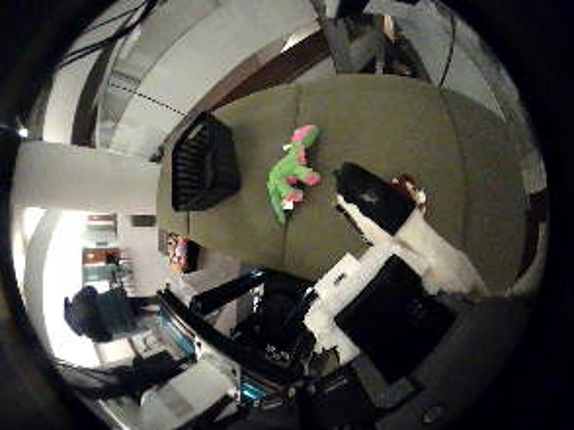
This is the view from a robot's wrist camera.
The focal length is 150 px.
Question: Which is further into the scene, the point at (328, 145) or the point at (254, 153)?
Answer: point at (254, 153)

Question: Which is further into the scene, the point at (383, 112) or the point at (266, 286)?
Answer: point at (266, 286)

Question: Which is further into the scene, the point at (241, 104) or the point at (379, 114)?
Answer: point at (241, 104)

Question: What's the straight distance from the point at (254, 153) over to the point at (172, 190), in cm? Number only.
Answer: 39.6

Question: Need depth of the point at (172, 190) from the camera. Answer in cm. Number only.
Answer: 53.1

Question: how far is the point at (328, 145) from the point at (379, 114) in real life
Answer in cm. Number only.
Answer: 20.1

